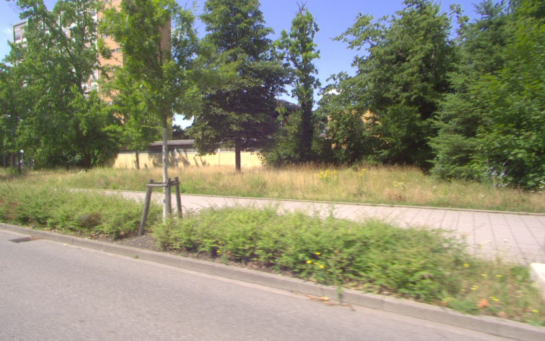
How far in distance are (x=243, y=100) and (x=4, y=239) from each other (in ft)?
49.8

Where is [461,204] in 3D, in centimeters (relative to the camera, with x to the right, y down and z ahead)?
(504, 87, 934)

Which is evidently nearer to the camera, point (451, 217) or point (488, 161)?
point (451, 217)

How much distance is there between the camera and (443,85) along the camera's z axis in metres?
20.2

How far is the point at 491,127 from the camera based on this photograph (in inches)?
486

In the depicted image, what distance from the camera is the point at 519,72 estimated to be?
10778 mm

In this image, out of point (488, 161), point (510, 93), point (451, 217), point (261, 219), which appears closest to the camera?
point (261, 219)

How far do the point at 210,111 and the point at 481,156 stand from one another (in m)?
12.6

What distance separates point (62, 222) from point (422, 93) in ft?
61.3

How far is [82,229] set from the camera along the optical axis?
7.12 m

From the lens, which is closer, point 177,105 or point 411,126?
point 177,105

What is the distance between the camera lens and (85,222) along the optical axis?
7.11 meters

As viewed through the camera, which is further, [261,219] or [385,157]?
[385,157]

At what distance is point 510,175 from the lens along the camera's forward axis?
11710 mm

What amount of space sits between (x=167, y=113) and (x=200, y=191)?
776cm

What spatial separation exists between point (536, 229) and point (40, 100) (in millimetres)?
33145

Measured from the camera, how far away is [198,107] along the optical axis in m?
7.38

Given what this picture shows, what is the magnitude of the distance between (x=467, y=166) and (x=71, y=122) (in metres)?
25.4

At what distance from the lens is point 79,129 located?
91.7 feet

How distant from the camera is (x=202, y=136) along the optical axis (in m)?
19.7

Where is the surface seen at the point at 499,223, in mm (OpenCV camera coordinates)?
(4837, 1093, 7517)

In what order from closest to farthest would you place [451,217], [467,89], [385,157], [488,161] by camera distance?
1. [451,217]
2. [488,161]
3. [467,89]
4. [385,157]

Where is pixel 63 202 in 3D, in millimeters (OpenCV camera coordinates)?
(-5283, 782, 8227)
